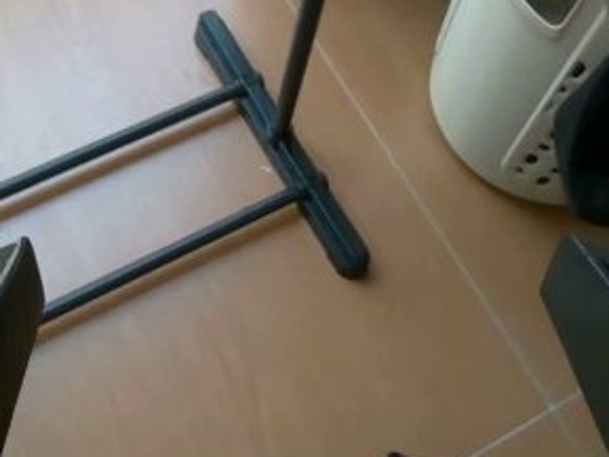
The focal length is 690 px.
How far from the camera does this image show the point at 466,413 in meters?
0.874

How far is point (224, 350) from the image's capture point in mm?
864

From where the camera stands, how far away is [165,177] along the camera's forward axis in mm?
956

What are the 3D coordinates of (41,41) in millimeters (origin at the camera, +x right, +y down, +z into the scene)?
(-396, -281, 1028)

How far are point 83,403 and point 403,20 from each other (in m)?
0.757

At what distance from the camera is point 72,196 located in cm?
92.6

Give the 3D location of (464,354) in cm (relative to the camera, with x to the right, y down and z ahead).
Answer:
(20.8, 16.7, 90.7)

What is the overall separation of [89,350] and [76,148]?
0.297 m

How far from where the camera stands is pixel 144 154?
96.7cm

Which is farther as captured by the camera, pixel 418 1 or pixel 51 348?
pixel 418 1

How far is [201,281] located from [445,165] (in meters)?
0.395

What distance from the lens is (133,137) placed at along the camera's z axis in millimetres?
957

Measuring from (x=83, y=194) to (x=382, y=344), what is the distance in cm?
45.2

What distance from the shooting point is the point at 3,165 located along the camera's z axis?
0.933 metres

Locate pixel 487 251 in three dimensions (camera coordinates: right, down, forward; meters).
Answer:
(0.252, 0.034, 0.974)

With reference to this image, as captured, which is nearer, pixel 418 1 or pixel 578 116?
pixel 578 116

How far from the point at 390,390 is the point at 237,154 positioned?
391 mm

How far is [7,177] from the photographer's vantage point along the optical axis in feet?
3.039

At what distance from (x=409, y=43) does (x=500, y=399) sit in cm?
56.0

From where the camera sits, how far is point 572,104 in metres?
0.752
